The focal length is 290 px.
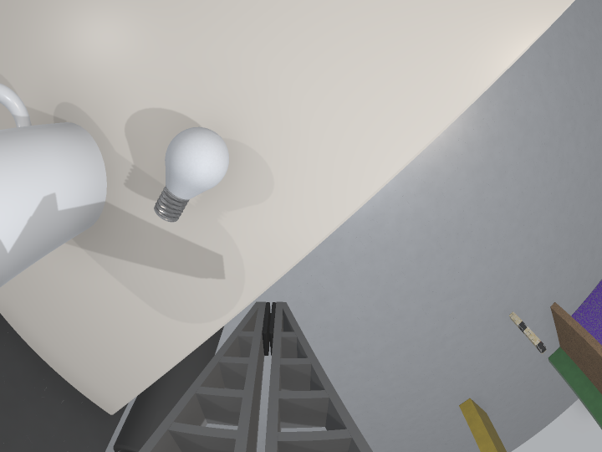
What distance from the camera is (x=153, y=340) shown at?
0.17 metres

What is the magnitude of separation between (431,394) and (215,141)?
1.91 metres

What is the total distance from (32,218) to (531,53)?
152.4cm

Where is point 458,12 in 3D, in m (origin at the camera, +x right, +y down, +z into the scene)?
(0.084, -0.114, 0.106)

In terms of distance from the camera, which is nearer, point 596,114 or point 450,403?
point 596,114

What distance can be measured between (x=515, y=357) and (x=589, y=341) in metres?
0.58

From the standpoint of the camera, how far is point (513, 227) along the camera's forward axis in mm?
1065

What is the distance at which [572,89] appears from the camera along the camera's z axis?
0.83 meters

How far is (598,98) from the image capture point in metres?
0.82

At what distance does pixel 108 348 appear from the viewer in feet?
0.59

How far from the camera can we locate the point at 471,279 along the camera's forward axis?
114.8cm

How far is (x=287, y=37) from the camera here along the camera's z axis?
114 mm

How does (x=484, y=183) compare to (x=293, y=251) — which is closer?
(x=293, y=251)

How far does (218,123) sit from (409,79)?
96 mm

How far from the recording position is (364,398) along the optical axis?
1.41 m

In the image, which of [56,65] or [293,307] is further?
[293,307]

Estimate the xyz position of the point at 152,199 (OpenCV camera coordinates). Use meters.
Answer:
(-0.080, -0.014, 0.140)
